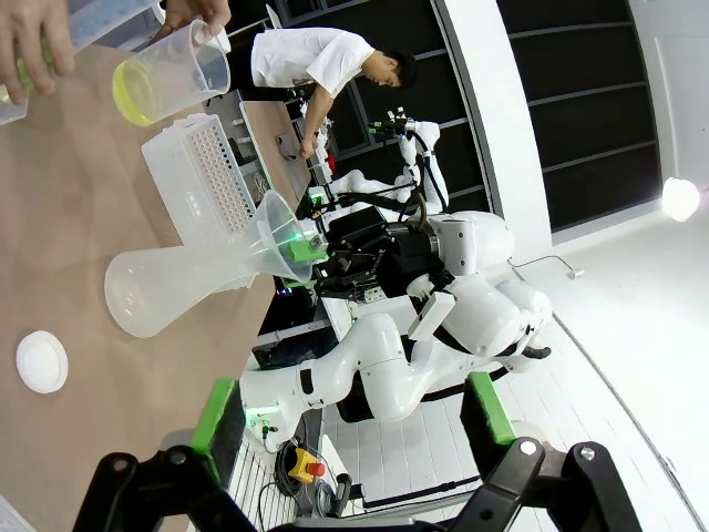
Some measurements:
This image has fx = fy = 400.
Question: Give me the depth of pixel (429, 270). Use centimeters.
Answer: 46.2

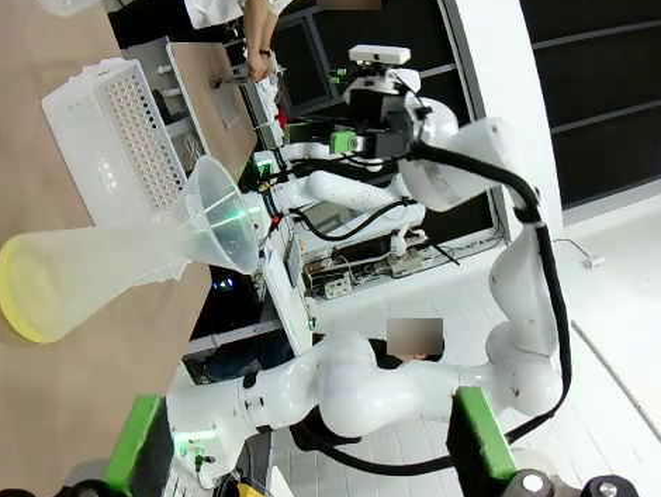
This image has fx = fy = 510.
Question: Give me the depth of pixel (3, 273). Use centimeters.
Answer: 38.0

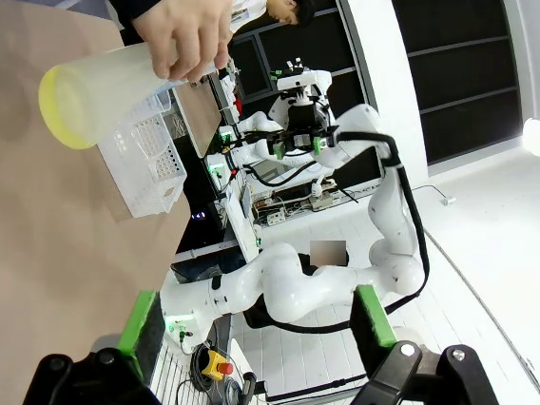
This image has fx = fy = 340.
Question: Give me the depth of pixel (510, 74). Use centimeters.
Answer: 400.0

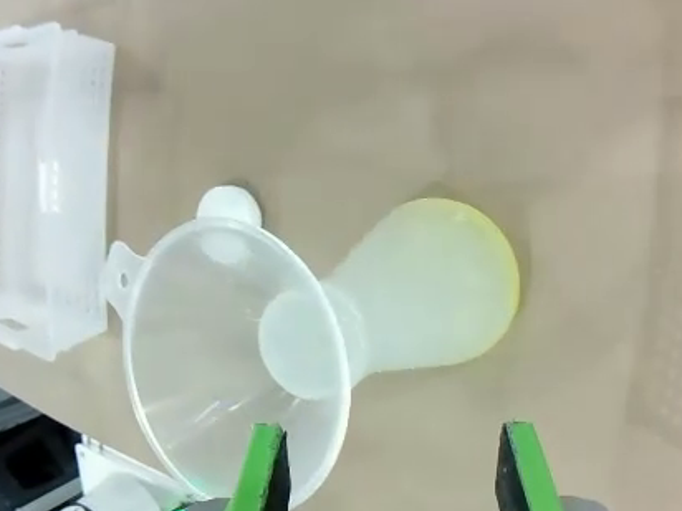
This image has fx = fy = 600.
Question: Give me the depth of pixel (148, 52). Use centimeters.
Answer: 48.0

